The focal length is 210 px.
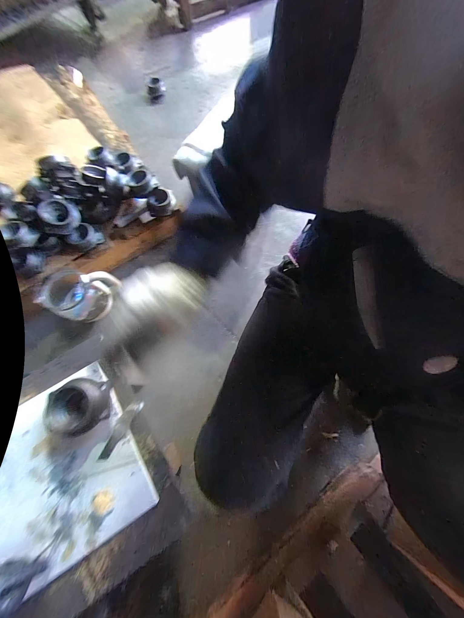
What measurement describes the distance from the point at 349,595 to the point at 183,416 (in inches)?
21.17

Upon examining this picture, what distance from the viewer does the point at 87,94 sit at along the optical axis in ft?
3.60

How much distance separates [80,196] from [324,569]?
49.20 inches

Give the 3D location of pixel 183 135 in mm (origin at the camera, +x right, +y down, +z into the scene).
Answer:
(-271, -975, 1185)

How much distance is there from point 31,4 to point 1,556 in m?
2.83

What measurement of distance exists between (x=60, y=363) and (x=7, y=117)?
4.269ft

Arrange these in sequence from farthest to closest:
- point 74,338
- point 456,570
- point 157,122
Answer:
point 157,122, point 74,338, point 456,570

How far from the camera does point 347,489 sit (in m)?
0.54

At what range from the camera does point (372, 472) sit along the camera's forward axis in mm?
544

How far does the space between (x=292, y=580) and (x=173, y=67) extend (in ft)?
8.15

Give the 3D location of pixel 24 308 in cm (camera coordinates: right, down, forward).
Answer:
(-73.1, -0.2, 74.4)

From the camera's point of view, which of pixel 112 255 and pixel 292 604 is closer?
pixel 292 604

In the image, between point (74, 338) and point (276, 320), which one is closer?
point (276, 320)

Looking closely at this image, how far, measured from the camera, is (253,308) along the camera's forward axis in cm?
80.0

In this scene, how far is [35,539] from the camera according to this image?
0.37m

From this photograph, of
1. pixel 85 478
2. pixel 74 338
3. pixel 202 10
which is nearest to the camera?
pixel 85 478

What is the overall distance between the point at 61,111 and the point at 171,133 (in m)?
0.51

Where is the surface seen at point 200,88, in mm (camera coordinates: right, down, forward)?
(-197, -1389, 1327)

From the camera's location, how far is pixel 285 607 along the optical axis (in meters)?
0.43

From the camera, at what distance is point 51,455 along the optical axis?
410 mm

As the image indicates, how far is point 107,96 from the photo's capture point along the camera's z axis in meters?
1.27

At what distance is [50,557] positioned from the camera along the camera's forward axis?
358mm
